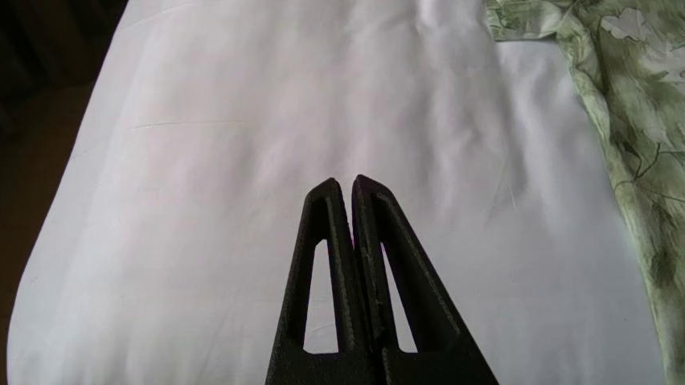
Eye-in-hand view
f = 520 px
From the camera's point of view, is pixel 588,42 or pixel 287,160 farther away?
Pixel 588,42 is more distant.

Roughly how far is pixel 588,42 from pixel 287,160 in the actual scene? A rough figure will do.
Best guess: 263 mm.

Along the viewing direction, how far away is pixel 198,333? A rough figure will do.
Pixel 198,333 sits about 267 mm away.

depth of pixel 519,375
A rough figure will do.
That's 272 mm.

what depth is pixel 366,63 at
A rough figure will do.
It's 431 mm away.

